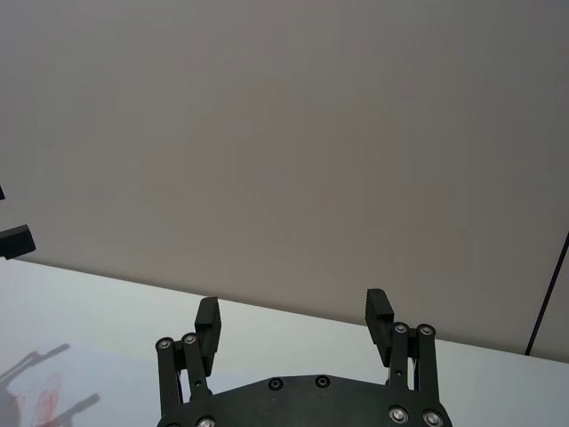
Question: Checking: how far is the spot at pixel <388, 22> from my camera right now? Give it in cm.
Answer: 31.8 centimetres

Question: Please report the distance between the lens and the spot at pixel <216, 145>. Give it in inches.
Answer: 16.0 inches

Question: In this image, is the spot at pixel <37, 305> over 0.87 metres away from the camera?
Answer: no

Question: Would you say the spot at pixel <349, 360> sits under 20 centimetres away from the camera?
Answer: no

